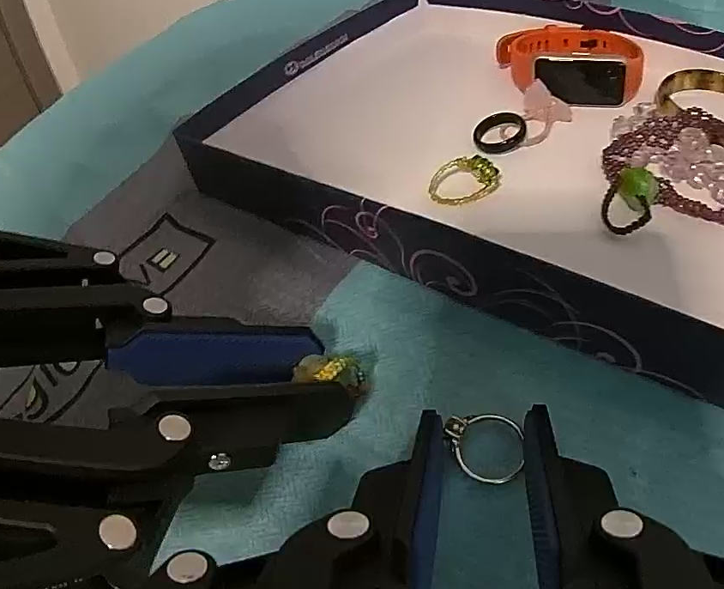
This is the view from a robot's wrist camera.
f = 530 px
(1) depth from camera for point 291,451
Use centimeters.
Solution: About 13.9 centimeters from the camera.
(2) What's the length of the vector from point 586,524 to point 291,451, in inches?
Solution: Approximately 3.4 inches.
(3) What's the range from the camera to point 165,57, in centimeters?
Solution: 39.6 centimeters.
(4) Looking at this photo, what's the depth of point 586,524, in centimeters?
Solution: I'd estimate 7.5 centimeters.
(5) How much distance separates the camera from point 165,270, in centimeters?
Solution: It's 20.5 centimeters away.
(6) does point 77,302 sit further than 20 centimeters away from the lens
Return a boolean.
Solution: false
